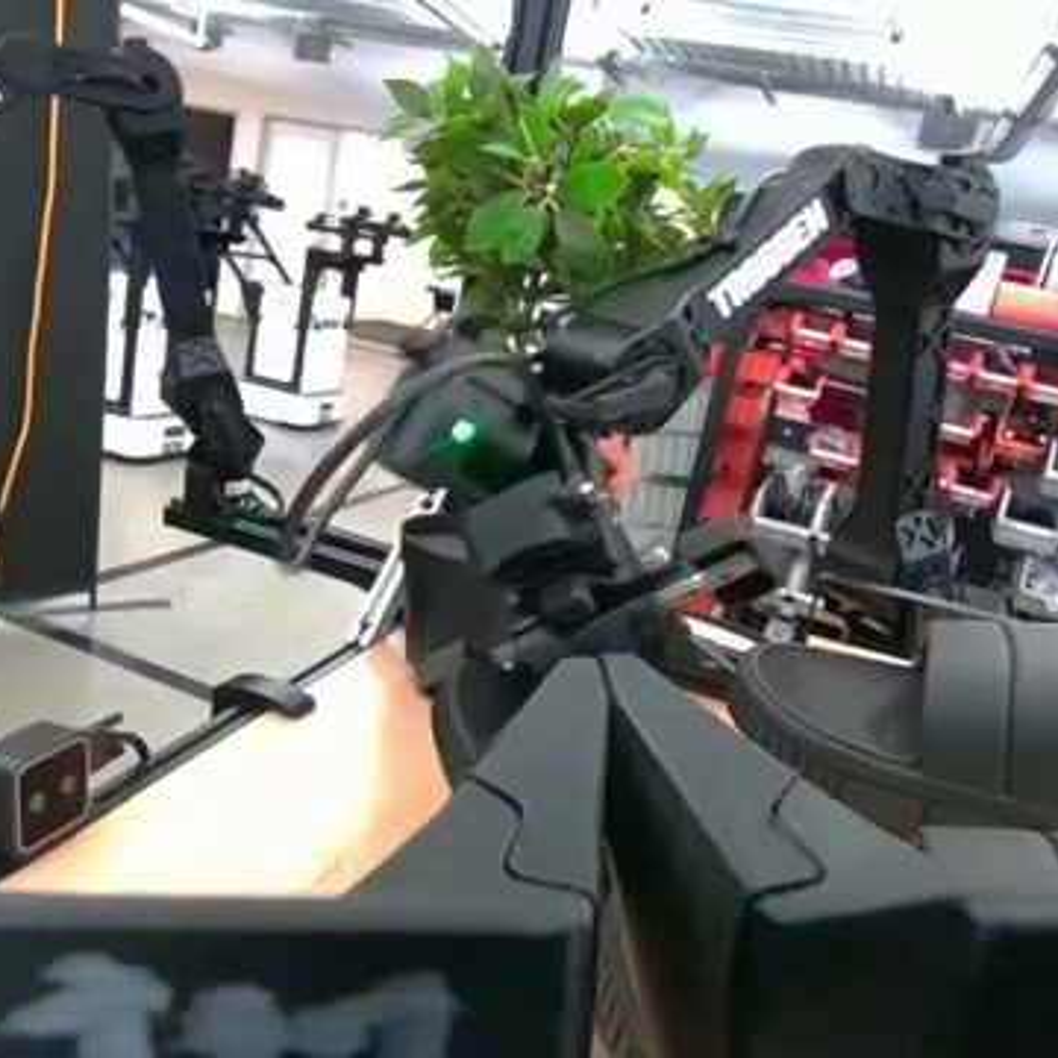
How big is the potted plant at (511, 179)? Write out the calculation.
Physical size ≈ 17.1 cm
Edges: (415, 229), (664, 102)
Size in pixels = √((664 − 415)² + (229 − 102)²) = 280 px
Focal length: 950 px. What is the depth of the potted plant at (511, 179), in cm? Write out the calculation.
Distance from the camera = focal length × physical size / size in pixels = 950 × 17.1 / 280 = 58.0 cm
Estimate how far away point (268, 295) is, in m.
3.54
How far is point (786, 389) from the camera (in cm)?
209.1
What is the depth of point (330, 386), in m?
3.58
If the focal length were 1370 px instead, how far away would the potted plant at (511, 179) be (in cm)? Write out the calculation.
Distance from the camera = focal length × physical size / size in pixels = 1370 × 17.1 / 280 = 83.7 cm
